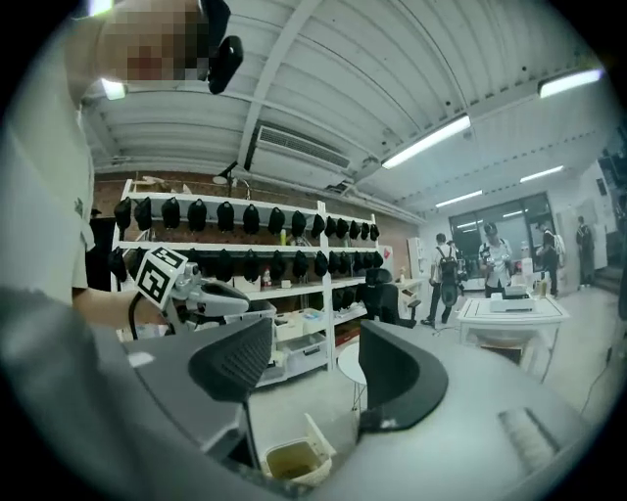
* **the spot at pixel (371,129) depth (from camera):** 5.0 ft
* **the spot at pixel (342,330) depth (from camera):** 6.3 ft
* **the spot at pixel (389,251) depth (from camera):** 7.7 ft
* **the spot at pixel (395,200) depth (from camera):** 11.9 ft
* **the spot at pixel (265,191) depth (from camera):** 6.7 ft
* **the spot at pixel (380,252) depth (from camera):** 7.3 ft
